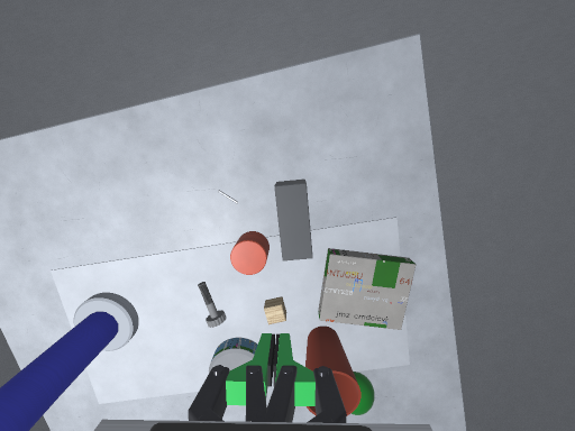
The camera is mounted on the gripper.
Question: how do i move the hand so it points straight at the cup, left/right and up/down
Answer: Right by 6.1cm, down by 14.8cm.

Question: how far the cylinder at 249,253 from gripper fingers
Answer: 22.6cm.

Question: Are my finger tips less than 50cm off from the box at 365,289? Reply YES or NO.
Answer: YES.

